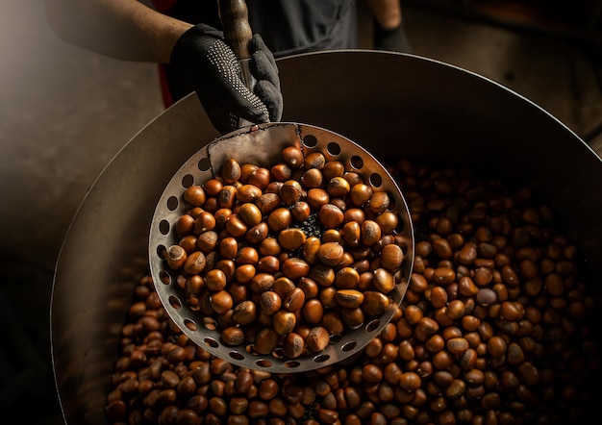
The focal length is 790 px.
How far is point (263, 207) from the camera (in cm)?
96.8
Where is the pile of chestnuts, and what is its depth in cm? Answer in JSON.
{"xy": [288, 253], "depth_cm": 96.6}
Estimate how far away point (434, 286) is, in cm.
108.3
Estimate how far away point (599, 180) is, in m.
0.98
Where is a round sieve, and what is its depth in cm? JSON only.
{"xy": [270, 156], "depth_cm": 100.6}
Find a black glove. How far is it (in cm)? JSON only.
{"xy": [228, 78], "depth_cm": 93.6}
